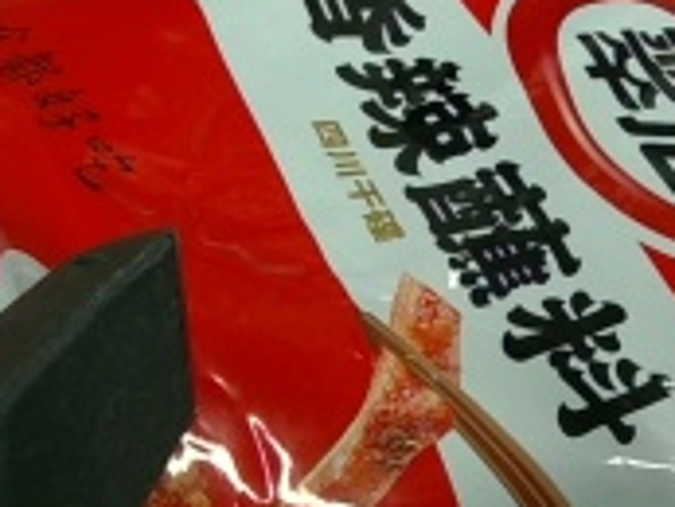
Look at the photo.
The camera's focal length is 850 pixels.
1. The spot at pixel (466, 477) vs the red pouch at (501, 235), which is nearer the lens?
the spot at pixel (466, 477)
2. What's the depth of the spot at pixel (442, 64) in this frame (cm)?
16.6 cm
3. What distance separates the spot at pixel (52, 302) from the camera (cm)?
7.6 cm
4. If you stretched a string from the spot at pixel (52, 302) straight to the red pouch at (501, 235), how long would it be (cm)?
8.6 cm
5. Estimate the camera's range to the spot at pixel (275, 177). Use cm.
13.7 cm
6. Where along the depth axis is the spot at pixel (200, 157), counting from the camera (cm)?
13.4 cm
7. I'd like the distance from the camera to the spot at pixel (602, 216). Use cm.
15.0 cm
